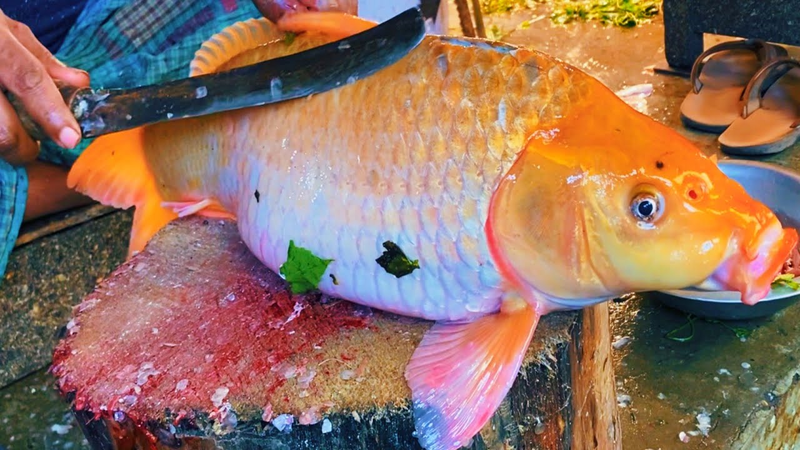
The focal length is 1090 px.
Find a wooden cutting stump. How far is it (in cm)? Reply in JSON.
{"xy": [292, 362], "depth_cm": 72.9}
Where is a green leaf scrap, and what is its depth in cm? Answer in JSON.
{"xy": [303, 269], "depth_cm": 75.2}
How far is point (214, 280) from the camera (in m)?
0.817
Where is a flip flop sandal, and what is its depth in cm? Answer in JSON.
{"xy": [723, 82], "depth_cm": 169.5}
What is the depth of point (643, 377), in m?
1.122
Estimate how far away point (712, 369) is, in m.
1.116
